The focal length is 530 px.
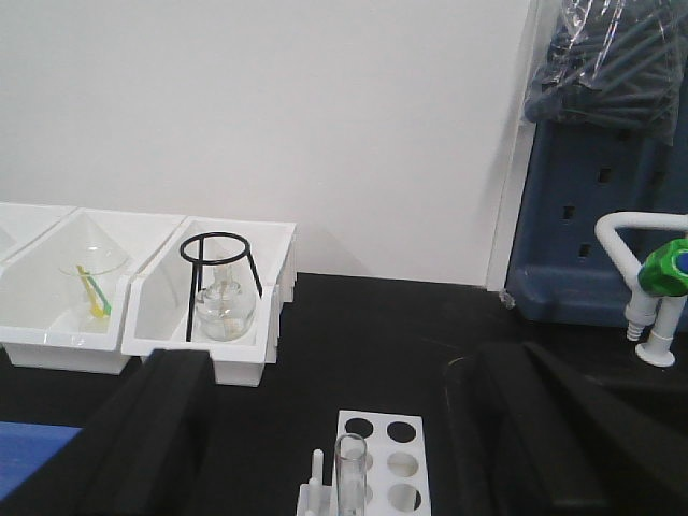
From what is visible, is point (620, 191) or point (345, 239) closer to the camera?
point (620, 191)

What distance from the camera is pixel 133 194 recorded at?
80.4 cm

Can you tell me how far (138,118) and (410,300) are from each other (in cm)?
46.6

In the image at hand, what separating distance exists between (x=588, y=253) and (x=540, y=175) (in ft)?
0.455

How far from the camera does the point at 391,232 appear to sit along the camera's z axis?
79.7 cm

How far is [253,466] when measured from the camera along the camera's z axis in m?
0.505

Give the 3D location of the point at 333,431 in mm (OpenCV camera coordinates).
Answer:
(-10, 191, 546)

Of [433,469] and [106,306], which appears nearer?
[433,469]

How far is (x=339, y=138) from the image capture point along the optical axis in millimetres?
741

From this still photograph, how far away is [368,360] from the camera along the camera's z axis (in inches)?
25.56

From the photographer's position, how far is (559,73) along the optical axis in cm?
60.0

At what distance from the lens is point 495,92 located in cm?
69.9

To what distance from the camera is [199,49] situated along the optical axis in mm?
706

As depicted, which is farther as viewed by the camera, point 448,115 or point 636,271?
point 448,115

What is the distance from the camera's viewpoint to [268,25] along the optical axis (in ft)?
2.249

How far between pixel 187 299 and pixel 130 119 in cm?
27.1

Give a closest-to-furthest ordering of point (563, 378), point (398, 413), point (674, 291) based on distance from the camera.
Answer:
point (563, 378)
point (674, 291)
point (398, 413)

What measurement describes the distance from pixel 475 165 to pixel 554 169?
0.101 meters

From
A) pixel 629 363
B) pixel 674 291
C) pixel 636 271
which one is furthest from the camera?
pixel 629 363

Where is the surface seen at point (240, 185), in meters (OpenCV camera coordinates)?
(-0.152, -0.087, 0.784)

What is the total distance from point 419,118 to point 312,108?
0.147 m

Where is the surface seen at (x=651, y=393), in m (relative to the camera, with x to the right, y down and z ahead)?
(0.359, 0.174, 0.625)

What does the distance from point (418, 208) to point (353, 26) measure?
26.4 centimetres
